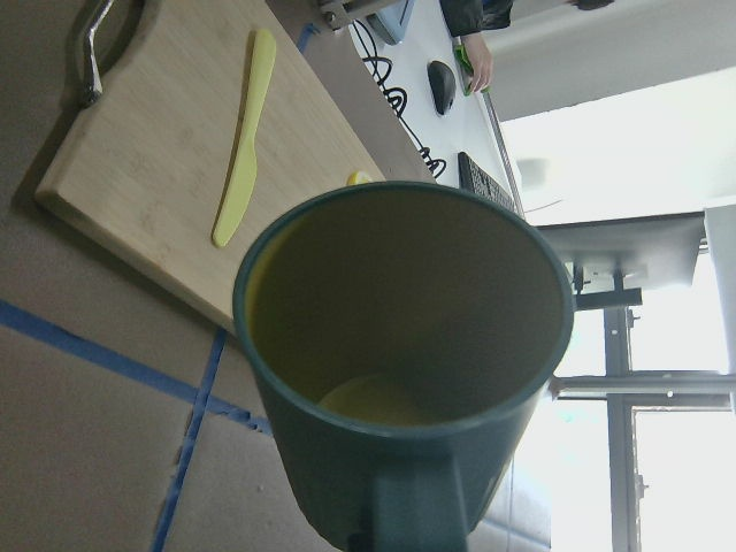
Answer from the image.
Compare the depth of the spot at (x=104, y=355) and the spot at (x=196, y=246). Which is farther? spot at (x=196, y=246)
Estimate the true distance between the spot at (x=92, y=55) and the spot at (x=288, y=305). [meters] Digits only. 0.217
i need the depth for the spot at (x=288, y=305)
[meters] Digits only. 0.160
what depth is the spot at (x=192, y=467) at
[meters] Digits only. 0.329
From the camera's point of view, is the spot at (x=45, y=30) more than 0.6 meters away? Nope
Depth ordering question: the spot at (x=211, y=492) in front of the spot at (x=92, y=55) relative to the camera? Nope
